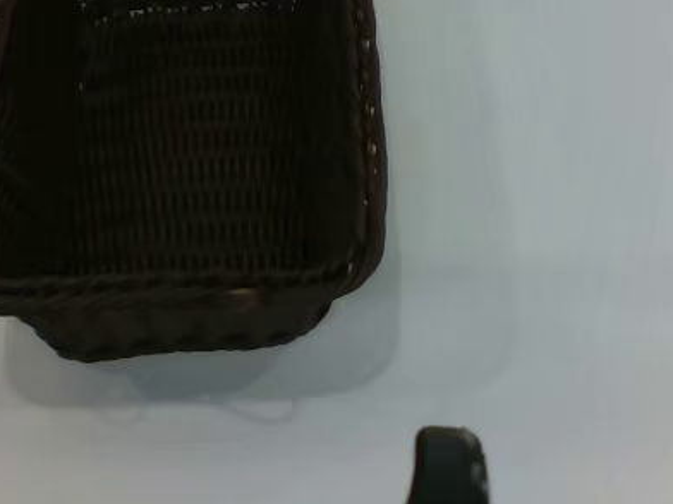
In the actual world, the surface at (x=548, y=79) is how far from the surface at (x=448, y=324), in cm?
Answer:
~16.2 centimetres.
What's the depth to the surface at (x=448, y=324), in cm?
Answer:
~48.5 centimetres.
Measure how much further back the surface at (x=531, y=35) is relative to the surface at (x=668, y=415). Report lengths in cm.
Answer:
~12.1 centimetres.
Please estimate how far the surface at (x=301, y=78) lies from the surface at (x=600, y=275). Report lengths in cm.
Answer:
~18.9 centimetres.
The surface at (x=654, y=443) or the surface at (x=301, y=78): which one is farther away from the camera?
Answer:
The surface at (x=301, y=78).
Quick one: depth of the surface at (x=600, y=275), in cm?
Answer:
~49.8 centimetres.
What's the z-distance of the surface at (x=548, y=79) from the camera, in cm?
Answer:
~56.3 centimetres.
